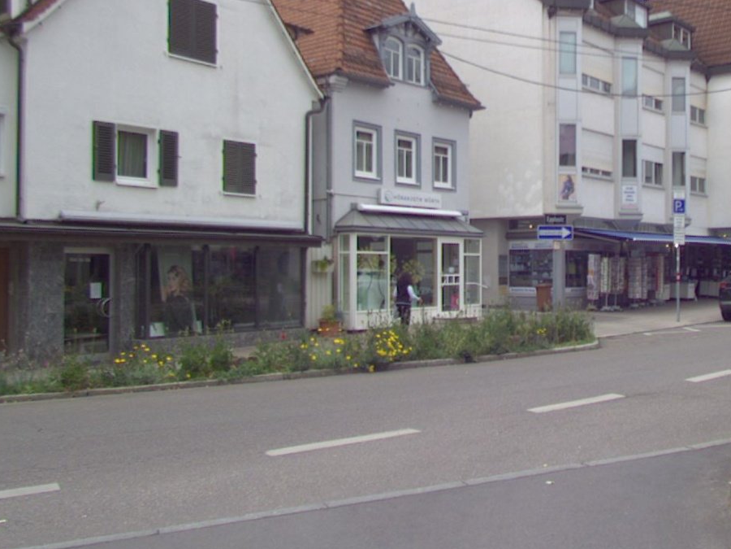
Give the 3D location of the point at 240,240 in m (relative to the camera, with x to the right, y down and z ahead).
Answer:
(-2.66, -0.75, 18.62)

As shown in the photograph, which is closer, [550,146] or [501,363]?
[501,363]

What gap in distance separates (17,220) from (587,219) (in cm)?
1848

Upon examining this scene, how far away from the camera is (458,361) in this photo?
14967 millimetres

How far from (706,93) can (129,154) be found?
1035 inches

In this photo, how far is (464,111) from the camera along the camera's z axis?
24.7 metres

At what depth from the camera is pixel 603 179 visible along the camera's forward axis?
28.6 metres

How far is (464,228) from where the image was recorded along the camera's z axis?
2408cm

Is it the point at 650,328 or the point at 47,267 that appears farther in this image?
the point at 650,328

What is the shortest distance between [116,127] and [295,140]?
434 cm

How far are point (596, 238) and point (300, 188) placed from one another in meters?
11.2

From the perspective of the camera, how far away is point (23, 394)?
41.9 feet

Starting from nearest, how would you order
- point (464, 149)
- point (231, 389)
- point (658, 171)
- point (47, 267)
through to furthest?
1. point (231, 389)
2. point (47, 267)
3. point (464, 149)
4. point (658, 171)

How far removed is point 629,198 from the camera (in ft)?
94.3

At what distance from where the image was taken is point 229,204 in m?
19.0

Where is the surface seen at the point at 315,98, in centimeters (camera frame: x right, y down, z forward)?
(-117, -427, 2061)

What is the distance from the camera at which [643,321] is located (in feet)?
77.4

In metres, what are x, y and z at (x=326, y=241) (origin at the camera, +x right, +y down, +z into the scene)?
(-0.90, -0.82, 21.10)

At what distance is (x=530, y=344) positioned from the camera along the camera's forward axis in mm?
16086

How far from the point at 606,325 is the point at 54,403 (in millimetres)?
15368

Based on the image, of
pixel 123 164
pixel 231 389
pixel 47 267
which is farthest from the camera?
pixel 123 164

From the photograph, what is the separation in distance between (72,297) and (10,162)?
8.86 ft

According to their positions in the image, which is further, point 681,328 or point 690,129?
point 690,129
